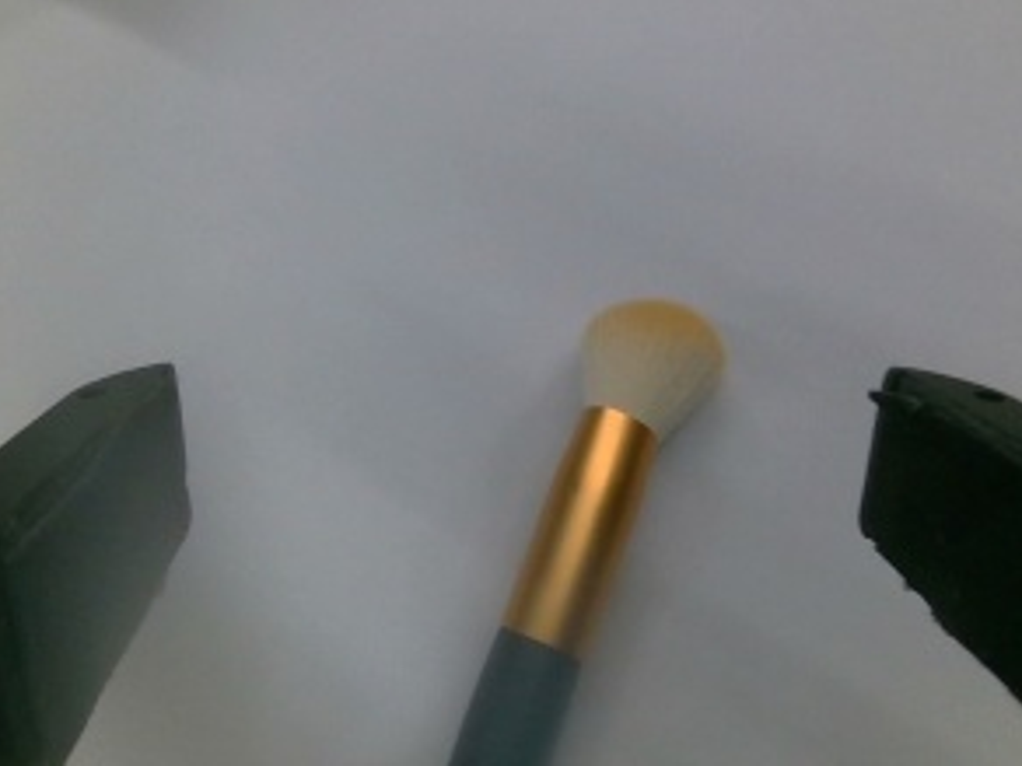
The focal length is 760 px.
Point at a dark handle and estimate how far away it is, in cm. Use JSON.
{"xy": [530, 673], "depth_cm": 13.5}
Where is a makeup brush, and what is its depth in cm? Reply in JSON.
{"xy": [652, 348], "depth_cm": 15.2}
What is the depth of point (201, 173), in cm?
21.2
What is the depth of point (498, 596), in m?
0.156
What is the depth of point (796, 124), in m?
0.207
